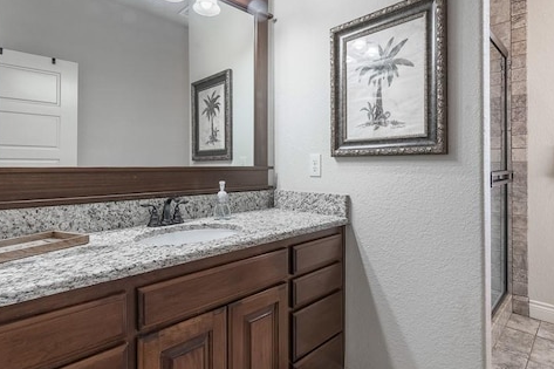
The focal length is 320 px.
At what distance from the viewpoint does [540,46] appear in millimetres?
2244

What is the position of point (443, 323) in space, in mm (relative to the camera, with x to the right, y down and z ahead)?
(707, 588, 1338)

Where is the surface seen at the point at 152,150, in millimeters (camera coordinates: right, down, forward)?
(-607, -171, 1600)

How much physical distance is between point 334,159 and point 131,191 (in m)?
1.01

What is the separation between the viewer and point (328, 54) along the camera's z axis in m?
1.69

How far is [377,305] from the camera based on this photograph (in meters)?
1.56

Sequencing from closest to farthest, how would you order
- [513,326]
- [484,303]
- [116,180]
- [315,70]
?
1. [484,303]
2. [116,180]
3. [315,70]
4. [513,326]

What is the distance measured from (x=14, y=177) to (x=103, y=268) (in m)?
0.66

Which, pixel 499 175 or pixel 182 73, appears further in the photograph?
pixel 499 175

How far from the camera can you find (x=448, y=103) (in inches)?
50.3

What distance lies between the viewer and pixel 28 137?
4.10 ft

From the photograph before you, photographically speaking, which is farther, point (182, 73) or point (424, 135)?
point (182, 73)

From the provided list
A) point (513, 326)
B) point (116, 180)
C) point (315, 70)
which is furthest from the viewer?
point (513, 326)

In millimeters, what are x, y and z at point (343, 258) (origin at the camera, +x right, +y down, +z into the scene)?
(355, 385, 1676)

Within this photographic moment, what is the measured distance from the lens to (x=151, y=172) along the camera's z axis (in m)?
1.58

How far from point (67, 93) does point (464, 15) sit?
1.65m

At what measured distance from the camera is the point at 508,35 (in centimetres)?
238

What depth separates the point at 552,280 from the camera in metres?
2.29

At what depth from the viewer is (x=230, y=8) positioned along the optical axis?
1.86 m

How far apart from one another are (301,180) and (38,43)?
135 centimetres

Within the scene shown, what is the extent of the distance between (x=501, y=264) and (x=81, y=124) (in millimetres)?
2821

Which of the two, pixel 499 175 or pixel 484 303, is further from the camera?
pixel 499 175

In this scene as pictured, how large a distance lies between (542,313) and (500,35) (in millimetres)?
2180
